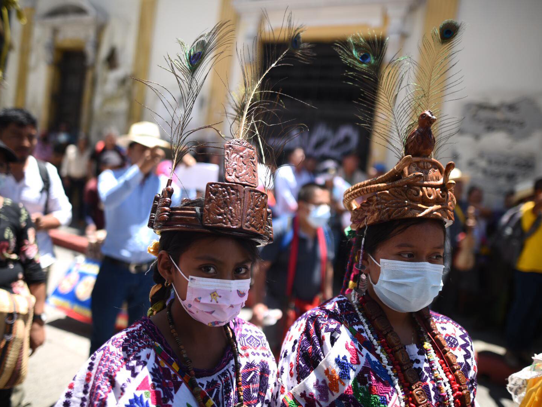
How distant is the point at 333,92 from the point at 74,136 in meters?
8.02

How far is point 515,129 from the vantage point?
762 cm

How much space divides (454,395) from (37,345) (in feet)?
7.73

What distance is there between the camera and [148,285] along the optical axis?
3285mm

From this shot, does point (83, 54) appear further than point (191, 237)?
Yes

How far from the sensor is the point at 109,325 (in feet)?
10.2

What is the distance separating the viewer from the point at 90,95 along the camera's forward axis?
1280 centimetres

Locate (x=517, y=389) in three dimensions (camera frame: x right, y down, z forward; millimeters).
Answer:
(990, 745, 1825)

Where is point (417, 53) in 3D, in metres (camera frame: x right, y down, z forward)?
(2.17, -2.22, 6.71)

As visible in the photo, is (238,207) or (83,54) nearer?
(238,207)

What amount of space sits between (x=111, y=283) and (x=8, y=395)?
89 cm

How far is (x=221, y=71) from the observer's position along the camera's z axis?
10.0 metres

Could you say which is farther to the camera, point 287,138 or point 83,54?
point 83,54

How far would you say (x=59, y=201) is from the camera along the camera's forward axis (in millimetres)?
3407

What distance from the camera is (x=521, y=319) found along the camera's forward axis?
4.95 m

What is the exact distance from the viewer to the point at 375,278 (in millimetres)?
1835

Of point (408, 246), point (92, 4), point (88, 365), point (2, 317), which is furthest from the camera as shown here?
point (92, 4)

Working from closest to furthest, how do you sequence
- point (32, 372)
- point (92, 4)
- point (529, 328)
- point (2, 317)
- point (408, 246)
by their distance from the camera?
point (408, 246) → point (2, 317) → point (32, 372) → point (529, 328) → point (92, 4)

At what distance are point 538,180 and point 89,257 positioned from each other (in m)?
4.88

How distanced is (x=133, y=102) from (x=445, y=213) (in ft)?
36.9

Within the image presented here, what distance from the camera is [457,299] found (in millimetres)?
6760

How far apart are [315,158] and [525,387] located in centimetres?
815

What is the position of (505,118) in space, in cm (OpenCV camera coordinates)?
(396, -143, 767)
